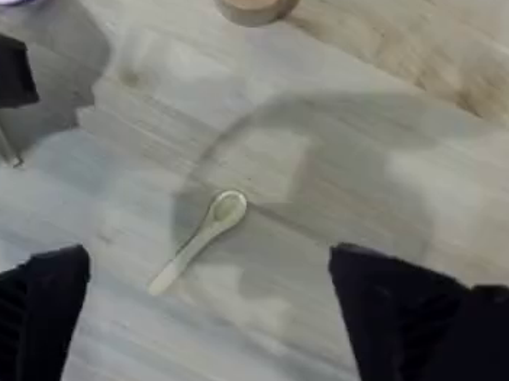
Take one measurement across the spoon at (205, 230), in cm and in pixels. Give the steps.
Actual size ≈ 11.0 cm
Edge pixels: (148, 288), (243, 193)
Size in pixels = √((243 - 148)² + (288 - 193)²) = 134 px
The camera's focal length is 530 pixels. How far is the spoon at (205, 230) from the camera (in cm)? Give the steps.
Depth = focal length · actual size / size in pixels = 530 · 11.0 / 134 = 43.5 cm
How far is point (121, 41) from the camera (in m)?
0.41
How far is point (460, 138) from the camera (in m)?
0.40
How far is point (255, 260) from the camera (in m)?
0.43
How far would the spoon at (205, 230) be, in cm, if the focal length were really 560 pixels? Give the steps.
Depth = focal length · actual size / size in pixels = 560 · 11.0 / 134 = 46.0 cm
